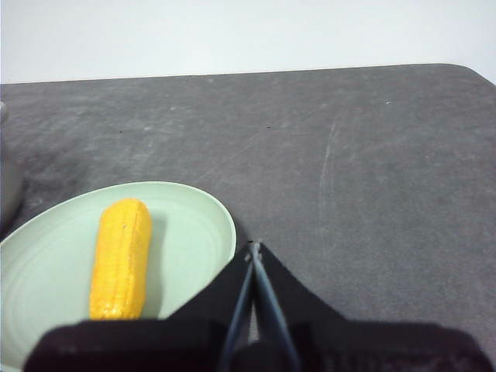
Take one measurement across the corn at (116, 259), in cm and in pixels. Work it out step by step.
True size: about 3.9 cm
Edges: (94, 257), (147, 262)
Apparent size = sqrt((147 - 94)^2 + (262 - 257)^2) = 53 px
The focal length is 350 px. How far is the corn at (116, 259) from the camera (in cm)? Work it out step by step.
Depth = focal length * true size / apparent size = 350 * 3.9 / 53 = 25.8 cm
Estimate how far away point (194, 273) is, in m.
0.282
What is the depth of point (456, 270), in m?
0.272
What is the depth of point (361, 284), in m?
0.269
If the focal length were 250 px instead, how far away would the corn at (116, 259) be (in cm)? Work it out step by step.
Depth = focal length * true size / apparent size = 250 * 3.9 / 53 = 18.4 cm
